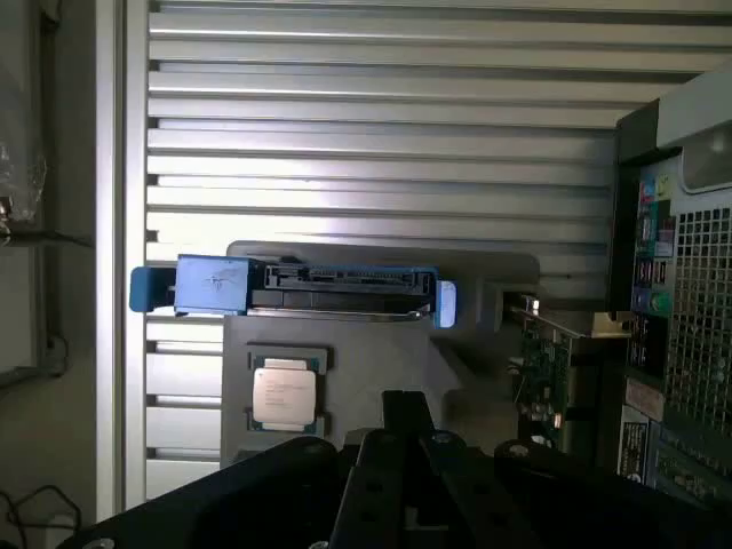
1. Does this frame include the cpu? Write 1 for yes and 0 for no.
1
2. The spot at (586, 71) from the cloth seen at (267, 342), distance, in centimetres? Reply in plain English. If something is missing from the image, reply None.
None
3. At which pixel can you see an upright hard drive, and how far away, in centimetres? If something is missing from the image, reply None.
(303, 286), 16.5 cm
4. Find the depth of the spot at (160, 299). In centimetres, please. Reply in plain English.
Depth: 16.3 cm.
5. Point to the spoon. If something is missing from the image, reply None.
None
